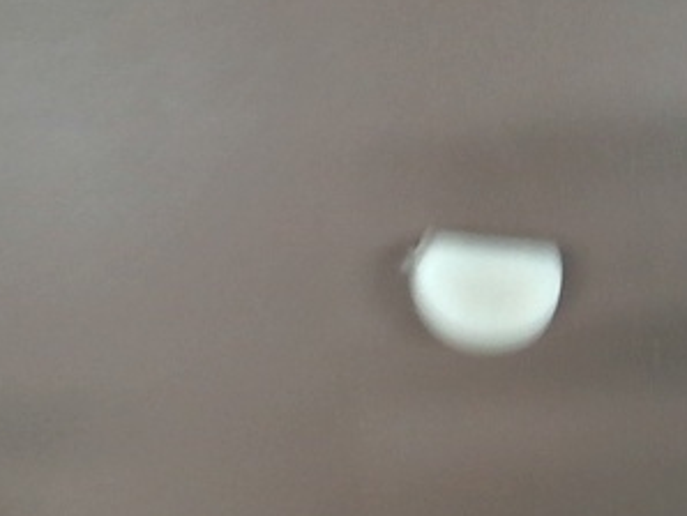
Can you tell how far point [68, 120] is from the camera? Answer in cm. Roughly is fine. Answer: 40
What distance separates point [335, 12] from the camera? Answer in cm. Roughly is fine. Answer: 39
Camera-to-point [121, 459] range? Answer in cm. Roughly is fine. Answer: 42
